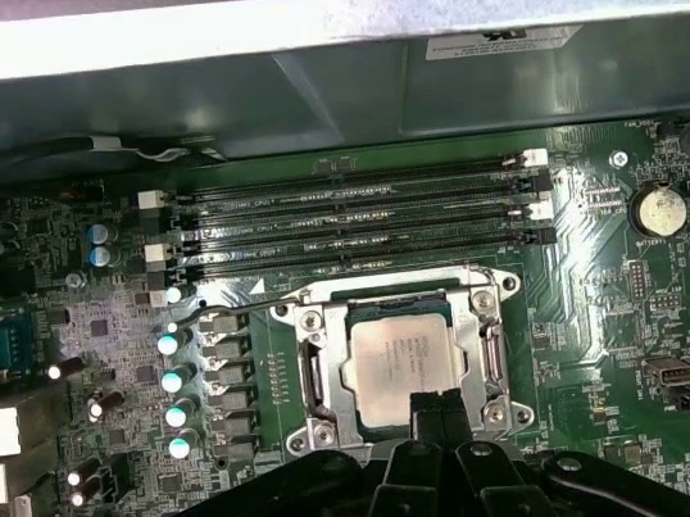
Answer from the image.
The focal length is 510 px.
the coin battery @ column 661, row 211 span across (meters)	0.023
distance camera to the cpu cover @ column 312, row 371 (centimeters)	20.5
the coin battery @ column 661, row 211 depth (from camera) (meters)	0.208
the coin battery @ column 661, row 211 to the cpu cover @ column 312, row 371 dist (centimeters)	15.7
